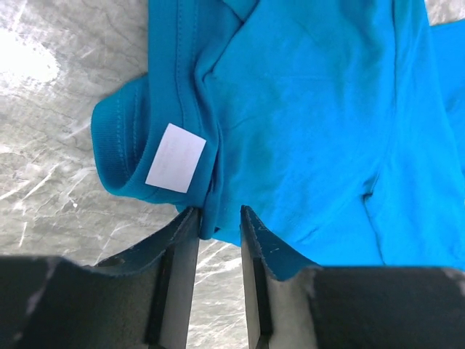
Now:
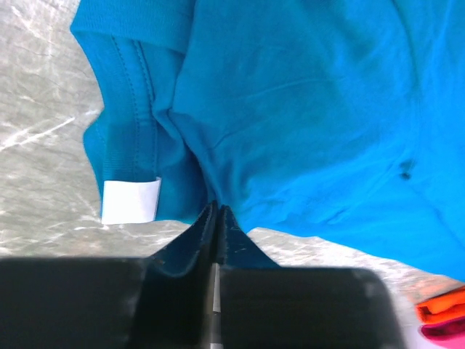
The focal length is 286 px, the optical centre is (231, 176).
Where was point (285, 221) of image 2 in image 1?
hidden
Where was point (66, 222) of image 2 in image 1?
out of view
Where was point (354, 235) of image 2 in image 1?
hidden
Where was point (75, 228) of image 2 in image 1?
out of view
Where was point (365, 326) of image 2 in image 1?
on the gripper
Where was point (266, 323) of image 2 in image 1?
on the gripper
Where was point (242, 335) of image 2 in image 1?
on the gripper
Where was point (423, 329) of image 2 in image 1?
out of view
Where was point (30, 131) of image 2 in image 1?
out of view
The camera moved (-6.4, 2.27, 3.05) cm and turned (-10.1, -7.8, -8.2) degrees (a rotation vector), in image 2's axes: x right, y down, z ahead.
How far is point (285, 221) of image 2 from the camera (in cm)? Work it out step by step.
In image 1: hidden, so can't triangulate
Depth ≈ 23.1 cm
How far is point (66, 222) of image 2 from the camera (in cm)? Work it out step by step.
In image 1: out of view, so can't triangulate
Depth ≈ 20.7 cm
